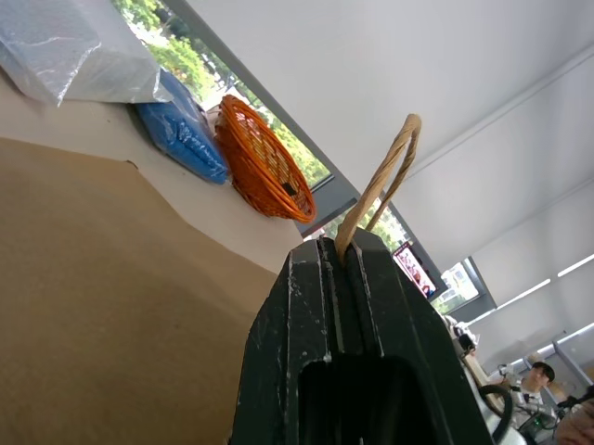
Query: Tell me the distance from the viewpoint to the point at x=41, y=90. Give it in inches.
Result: 11.2 in.
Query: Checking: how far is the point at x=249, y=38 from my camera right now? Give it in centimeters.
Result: 68.6 cm.
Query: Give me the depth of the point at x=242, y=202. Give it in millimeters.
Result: 583 mm.
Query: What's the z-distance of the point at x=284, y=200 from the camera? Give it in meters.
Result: 0.545 m.
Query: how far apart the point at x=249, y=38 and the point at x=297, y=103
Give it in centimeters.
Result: 20.6 cm.
